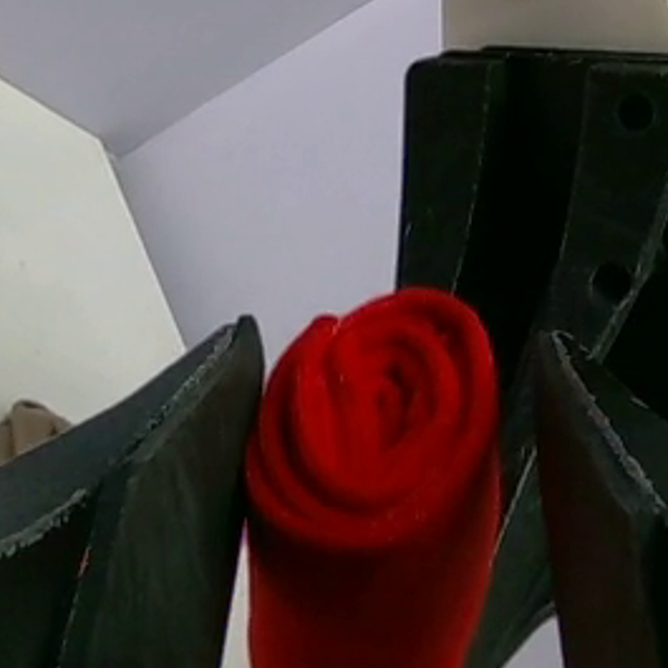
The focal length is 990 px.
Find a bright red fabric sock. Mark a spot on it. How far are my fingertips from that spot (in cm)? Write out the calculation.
Where the fingertips would meet: pixel (395, 348), depth ≈ 14.9 cm
Bright red fabric sock: pixel (374, 452), depth ≈ 12.9 cm
Ahead = object depth − fingertip depth = 12.9 − 14.9 = -2.0 cm
Right of the fingertips ≈ -0.2 cm
Down from the fingertips ≈ 1.1 cm
Straight-line distance = √(ahead² + right² + down²) = √((-2.0)² + (-0.2)² + 1.1²) = 2.3 cm
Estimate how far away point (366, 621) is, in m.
0.131
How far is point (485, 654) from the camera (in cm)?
16.7
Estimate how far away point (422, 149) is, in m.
0.207
